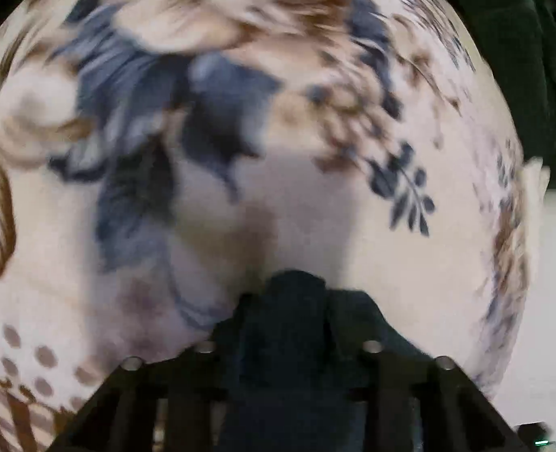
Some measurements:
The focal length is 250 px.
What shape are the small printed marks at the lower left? Round dots
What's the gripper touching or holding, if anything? Looks like dark fabric
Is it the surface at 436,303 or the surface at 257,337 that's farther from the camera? The surface at 436,303
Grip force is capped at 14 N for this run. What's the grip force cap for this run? 14 N
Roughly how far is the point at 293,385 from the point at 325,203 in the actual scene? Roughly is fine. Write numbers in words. Three inches
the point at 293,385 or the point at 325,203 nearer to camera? The point at 293,385
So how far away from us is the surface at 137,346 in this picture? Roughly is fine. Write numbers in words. Three inches
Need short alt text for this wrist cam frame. Dark cloth on patterned fabric
